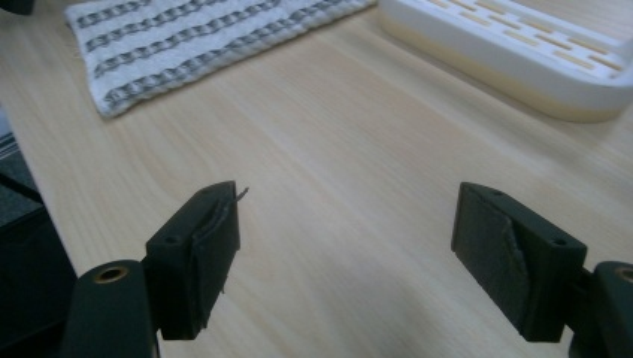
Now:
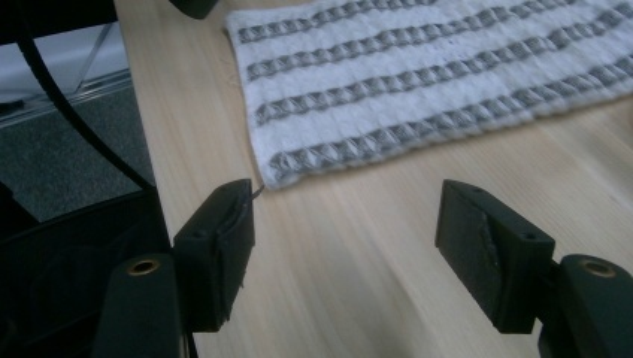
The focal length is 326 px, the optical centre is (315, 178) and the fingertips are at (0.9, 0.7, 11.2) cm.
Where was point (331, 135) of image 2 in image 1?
[151, 70]
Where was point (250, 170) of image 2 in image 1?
[93, 110]
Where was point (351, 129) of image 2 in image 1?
[168, 64]
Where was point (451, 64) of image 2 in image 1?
[249, 8]
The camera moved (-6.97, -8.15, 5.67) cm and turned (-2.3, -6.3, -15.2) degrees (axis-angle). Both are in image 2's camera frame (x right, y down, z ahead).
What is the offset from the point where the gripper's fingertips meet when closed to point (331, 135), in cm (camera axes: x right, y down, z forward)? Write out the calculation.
Match in image 1: (151, 70)
Lens distortion: small
Corrected for the turn = (151, 70) rotated by (2.3, 6.3, 15.2) degrees = (225, 27)
Shift in y = 27 - 135 = -108 px
Pixels from centre = 27 - 178 = -151 px
Depth = (focal length * move down - pixels from centre * move ahead) / shift = (326 * (-8.15) - (-151) * 5.67) / (-108) = (-2656.9 - (-856.17)) / (-108) = -1800.73 / (-108) = 16.7 cm
Right of the camera = (x - centre x) * depth / focal length = (331 - 315) * 16.7 / 326 = 0.8 cm
Down from the camera = (y - centre y) * depth / focal length = (135 - 178) * 16.7 / 326 = -2.2 cm
Offset = (right, down, depth) - fingertips = (0.8, -2.2, 16.7) - (0.9, 0.7, 11.2) = (-0.1, -2.9, 5.5) cm
Between the fingers? no
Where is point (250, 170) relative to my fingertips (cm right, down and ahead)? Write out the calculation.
Match in image 1: (93, 110)
Lens distortion: small
Corrected for the turn = (93, 110) rotated by (2.3, 6.3, 15.2) degrees = (165, 52)
Shift in y = 52 - 170 = -118 px
Pixels from centre = 52 - 178 = -126 px
Depth = (focal length * move down - pixels from centre * move ahead) / shift = (326 * (-8.15) - (-126) * 5.67) / (-118) = (-2656.9 - (-714.42)) / (-118) = -1942.48 / (-118) = 16.5 cm
Right of the camera = (x - centre x) * depth / focal length = (250 - 315) * 16.5 / 326 = -3.3 cm
Down from the camera = (y - centre y) * depth / focal length = (170 - 178) * 16.5 / 326 = -0.4 cm
Offset = (right, down, depth) - fingertips = (-3.3, -0.4, 16.5) - (0.9, 0.7, 11.2) = (-4.2, -1.1, 5.3) cm
Between the fingers? no
